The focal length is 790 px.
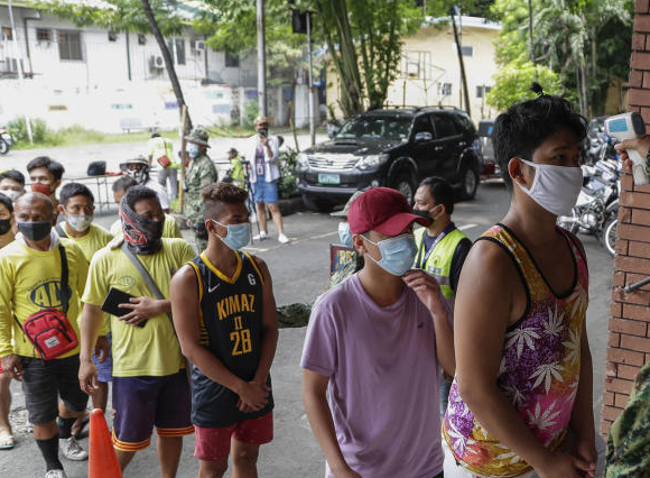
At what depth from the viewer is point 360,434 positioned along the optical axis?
272 centimetres

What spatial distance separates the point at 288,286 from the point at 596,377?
4.32 meters

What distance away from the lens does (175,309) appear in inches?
144

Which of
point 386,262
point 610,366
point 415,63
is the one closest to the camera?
point 386,262

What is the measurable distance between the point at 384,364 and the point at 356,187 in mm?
11984

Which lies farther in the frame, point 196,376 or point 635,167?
point 196,376

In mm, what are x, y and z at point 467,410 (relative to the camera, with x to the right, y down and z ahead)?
(440, 527, 2383)

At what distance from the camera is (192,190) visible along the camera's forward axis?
33.1 ft

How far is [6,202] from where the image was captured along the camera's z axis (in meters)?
5.66

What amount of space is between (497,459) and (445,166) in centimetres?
1431

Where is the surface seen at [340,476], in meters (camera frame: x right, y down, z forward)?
(0.05, 0.79, 2.61)

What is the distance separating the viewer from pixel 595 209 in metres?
12.3

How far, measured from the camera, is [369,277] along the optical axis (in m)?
2.75

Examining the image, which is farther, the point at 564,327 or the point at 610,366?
the point at 610,366

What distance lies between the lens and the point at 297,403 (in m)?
6.22

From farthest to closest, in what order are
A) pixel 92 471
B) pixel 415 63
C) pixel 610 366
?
pixel 415 63 > pixel 610 366 > pixel 92 471

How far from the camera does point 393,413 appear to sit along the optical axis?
8.92ft

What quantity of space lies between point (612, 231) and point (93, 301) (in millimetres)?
8551

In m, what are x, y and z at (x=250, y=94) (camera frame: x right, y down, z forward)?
(-3.71, -7.27, 41.46)

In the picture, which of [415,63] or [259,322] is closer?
[259,322]

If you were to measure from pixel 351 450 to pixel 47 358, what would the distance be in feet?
9.16

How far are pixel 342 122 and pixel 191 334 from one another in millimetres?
16544

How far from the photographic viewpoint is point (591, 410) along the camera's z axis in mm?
2576
